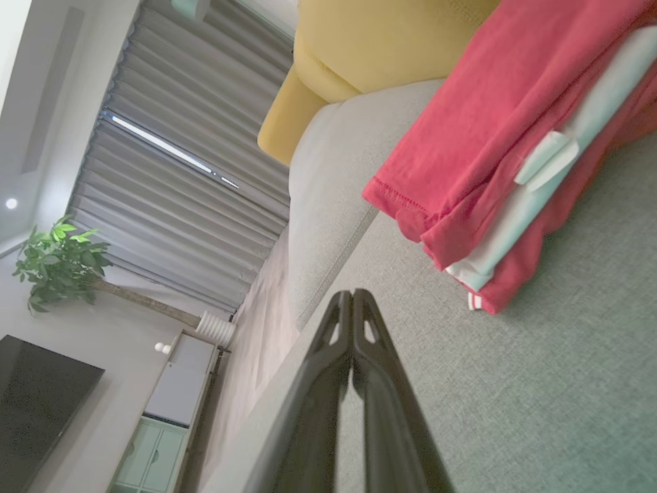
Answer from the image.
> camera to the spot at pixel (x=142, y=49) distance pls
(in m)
about 3.216 m
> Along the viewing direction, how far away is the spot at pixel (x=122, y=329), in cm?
about 313.2 cm
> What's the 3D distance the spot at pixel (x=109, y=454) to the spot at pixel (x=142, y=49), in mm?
about 3333 mm
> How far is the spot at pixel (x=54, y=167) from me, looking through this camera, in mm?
about 3428 mm
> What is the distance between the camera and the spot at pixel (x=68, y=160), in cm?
about 341.7 cm
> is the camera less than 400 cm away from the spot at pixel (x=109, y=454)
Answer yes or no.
yes
